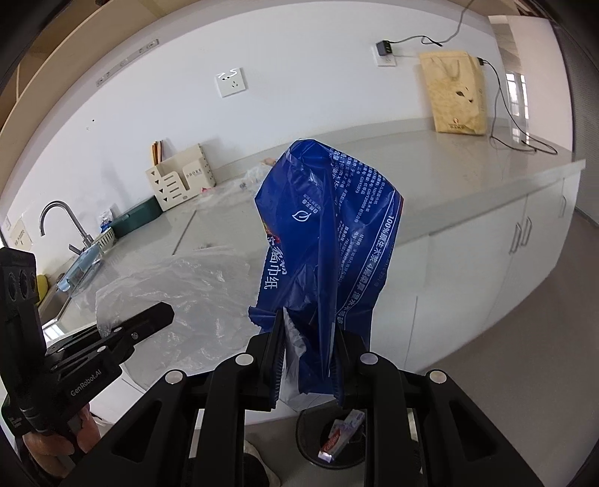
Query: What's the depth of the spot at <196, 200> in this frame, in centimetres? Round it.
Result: 66cm
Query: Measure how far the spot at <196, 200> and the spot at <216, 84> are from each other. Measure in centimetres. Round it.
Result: 41cm
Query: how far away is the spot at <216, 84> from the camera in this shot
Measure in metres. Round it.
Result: 0.58m
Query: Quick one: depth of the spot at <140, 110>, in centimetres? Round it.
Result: 55cm
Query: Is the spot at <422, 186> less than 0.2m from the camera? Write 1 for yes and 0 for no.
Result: 0
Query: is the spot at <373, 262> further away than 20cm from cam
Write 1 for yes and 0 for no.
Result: 0
